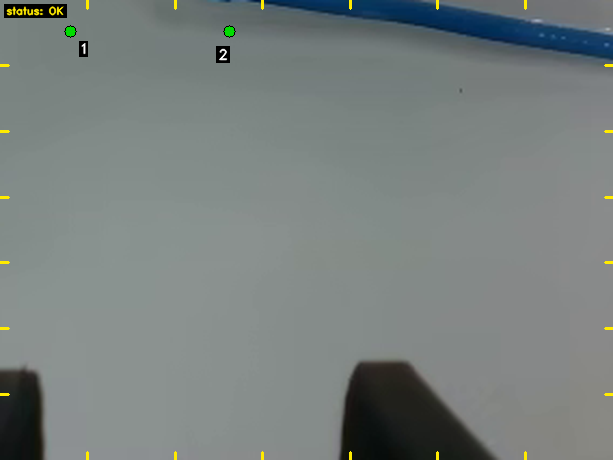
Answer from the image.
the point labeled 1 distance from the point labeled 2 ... 49 mm
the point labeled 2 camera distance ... 402 mm
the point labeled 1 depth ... 393 mm
